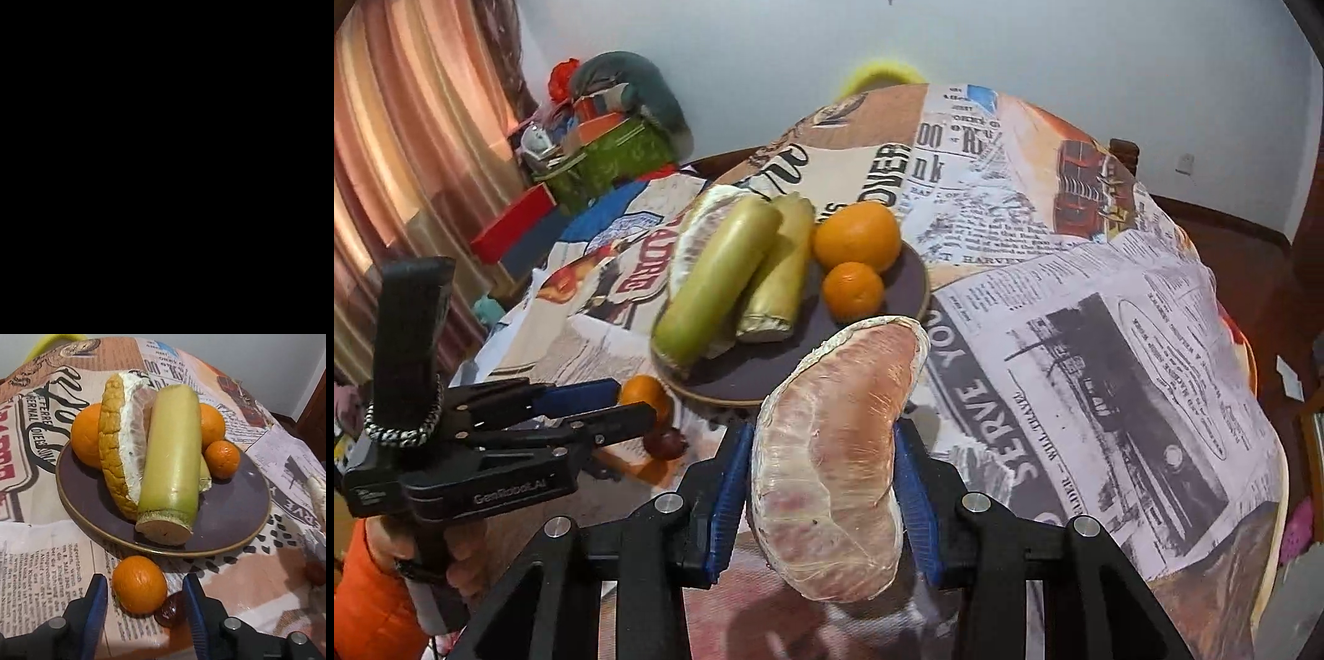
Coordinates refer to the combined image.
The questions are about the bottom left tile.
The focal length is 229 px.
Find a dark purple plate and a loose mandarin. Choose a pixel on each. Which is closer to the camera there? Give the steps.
Dark purple plate: at (235, 513), depth ≈ 18.0 cm
Loose mandarin: at (140, 589), depth ≈ 11.5 cm
Compare the depths: 11.5 < 18.0
Closer to the camera: loose mandarin
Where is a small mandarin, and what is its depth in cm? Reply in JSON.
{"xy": [222, 458], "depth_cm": 19.5}
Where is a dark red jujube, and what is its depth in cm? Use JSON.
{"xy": [169, 612], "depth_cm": 12.6}
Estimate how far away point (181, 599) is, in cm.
13.2
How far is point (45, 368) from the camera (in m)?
0.367
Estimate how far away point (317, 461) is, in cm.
32.0
